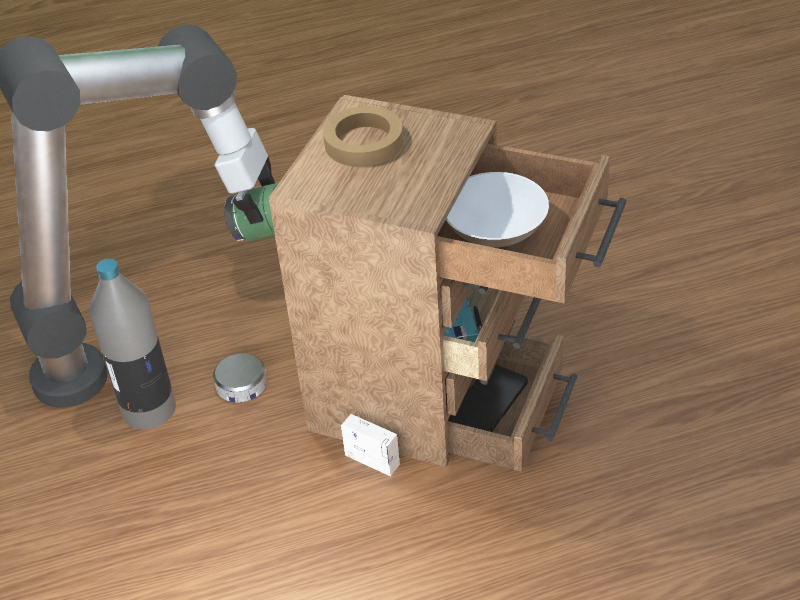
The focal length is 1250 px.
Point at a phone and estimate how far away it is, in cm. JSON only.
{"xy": [490, 399], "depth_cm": 197.4}
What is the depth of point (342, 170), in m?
1.700
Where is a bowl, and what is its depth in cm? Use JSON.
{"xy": [498, 209], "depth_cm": 175.0}
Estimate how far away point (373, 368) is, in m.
1.816
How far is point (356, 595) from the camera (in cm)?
175.2
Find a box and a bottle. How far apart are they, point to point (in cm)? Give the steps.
Box: pixel (370, 444), depth ≈ 187.6 cm
Bottle: pixel (131, 349), depth ≈ 188.1 cm
Difference across the image ≈ 38.6 cm
Depth difference = 188.1 - 187.6 = 0.5 cm
Straight-line distance = √(difference across the image² + depth difference²) = √(38.6² + 0.5²) = 38.6 cm
